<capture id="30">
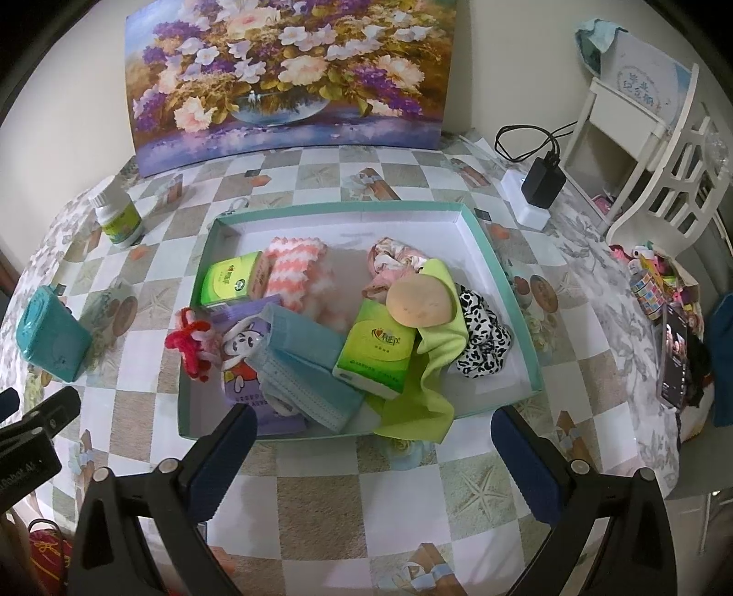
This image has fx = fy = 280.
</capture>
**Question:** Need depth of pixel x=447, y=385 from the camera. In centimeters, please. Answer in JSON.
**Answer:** {"answer_cm": 22.8}

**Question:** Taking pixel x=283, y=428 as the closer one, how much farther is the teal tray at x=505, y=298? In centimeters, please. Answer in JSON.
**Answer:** {"answer_cm": 6.6}

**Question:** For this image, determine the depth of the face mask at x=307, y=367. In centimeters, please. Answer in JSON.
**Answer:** {"answer_cm": 18.8}

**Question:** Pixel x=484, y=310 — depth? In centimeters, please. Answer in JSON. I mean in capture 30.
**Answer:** {"answer_cm": 22.2}

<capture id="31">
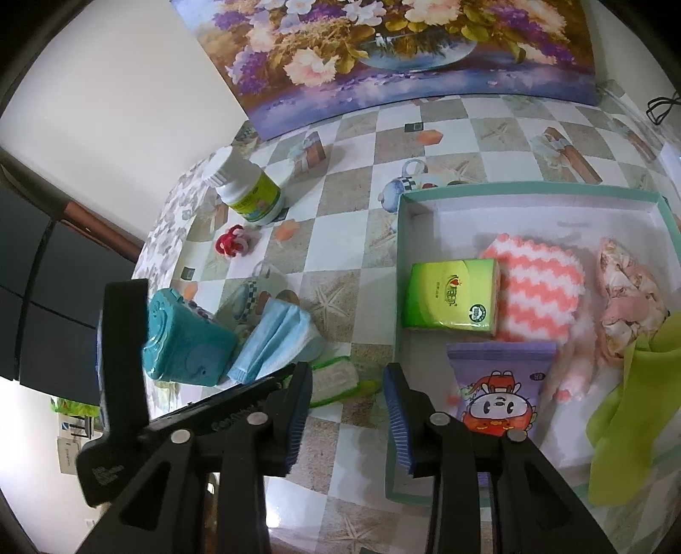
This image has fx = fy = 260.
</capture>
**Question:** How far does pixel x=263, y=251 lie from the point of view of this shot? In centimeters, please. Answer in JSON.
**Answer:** {"answer_cm": 30.1}

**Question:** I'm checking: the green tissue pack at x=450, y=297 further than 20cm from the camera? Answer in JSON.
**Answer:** {"answer": false}

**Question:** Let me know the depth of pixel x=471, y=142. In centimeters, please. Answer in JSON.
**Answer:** {"answer_cm": 22.8}

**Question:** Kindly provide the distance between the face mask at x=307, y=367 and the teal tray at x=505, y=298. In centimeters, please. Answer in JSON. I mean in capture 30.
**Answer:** {"answer_cm": 19.7}

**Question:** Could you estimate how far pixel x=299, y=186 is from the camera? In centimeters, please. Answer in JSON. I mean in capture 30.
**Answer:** {"answer_cm": 34.6}

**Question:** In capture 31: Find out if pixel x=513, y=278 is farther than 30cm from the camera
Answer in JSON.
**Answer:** {"answer": false}

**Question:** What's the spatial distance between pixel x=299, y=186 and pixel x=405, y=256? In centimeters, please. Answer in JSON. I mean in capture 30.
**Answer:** {"answer_cm": 20.2}

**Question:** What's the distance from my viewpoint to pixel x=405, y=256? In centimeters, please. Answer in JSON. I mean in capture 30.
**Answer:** {"answer_cm": 25.4}

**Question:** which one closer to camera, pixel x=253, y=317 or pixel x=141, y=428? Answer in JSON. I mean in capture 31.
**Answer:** {"answer": "pixel x=141, y=428"}

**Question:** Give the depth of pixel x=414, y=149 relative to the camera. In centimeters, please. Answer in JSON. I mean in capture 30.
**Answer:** {"answer_cm": 43.1}

